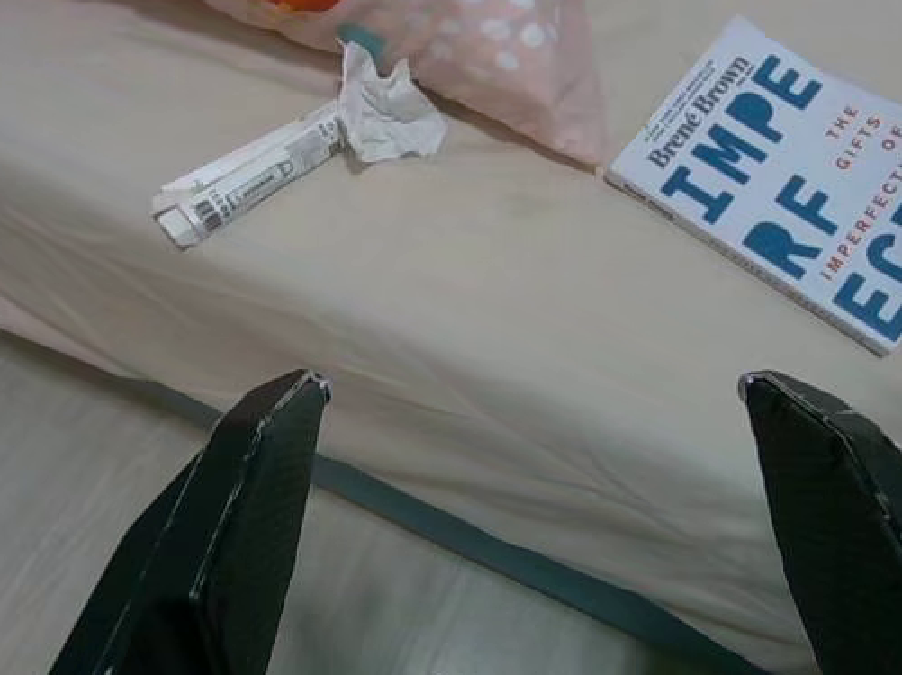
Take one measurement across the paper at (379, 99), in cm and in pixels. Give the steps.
True size ≈ 5.7 cm
Opposite edges: (338, 105), (424, 94)
Size in the image = √((424 − 338)² + (105 − 94)²) = 87 px
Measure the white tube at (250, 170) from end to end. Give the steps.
True size ≈ 12.5 cm
Opposite edges: (163, 227), (335, 116)
Size in the image = √((335 − 163)² + (227 − 116)²) = 205 px
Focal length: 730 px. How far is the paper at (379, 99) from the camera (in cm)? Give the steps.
Depth = focal length × true size / size in the image = 730 × 5.7 / 87 = 47.8 cm
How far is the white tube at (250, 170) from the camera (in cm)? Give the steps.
Depth = focal length × true size / size in the image = 730 × 12.5 / 205 = 44.5 cm
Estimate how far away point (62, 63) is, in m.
0.482
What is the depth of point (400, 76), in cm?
47.0
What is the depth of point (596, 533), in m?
0.451
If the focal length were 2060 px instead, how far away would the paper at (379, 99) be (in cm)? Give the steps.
Depth = focal length × true size / size in the image = 2060 × 5.7 / 87 = 135.0 cm
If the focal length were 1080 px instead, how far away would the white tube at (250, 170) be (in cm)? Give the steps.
Depth = focal length × true size / size in the image = 1080 × 12.5 / 205 = 65.9 cm
